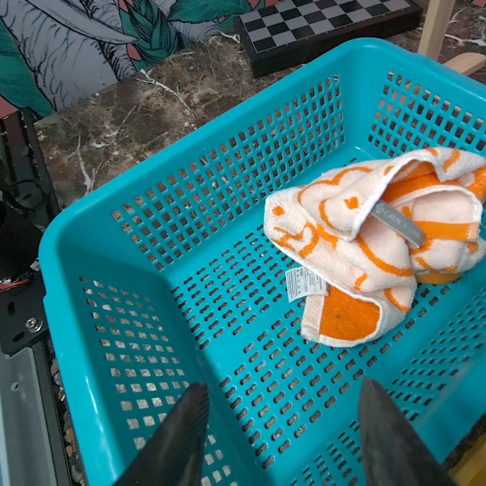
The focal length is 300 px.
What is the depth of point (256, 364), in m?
0.254
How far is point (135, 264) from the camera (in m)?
0.279
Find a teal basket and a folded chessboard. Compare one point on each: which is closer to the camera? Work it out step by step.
Teal basket: pixel (74, 235), depth: about 23.3 cm
Folded chessboard: pixel (328, 17), depth: about 48.7 cm
Comparison: 23.3 < 48.7
Answer: teal basket
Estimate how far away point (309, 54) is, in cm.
47.3
